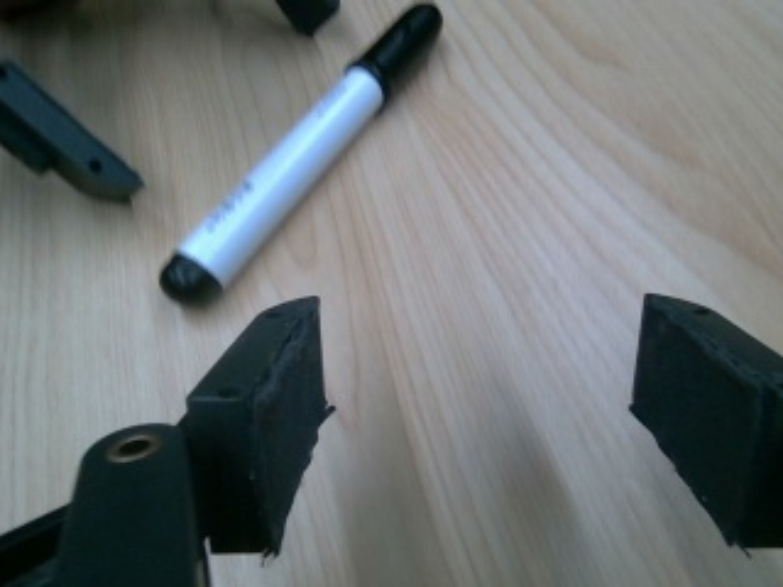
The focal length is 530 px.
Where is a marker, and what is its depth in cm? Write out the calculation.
Location: (294, 152)
Opposite edges: (286, 136), (324, 171)
Span in the image = √((324 − 286)² + (171 − 136)²) = 52 px
Actual span ≈ 1.4 cm
Distance from the camera = focal length × actual span / span in the image = 530 × 1.4 / 52 = 14.3 cm
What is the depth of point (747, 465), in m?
0.069
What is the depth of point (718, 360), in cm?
7.4
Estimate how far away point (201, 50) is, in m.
0.192
